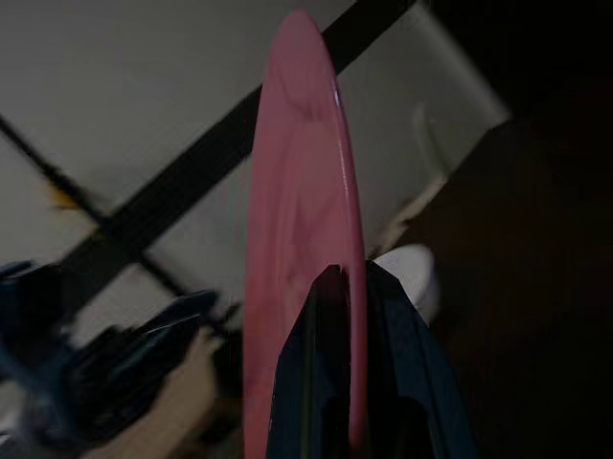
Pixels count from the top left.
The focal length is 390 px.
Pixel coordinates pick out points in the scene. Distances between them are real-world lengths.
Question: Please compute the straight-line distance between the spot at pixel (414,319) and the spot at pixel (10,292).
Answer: 26.9 centimetres.

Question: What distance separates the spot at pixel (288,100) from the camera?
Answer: 15.5 centimetres.

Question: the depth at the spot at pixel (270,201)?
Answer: 19.4 centimetres.

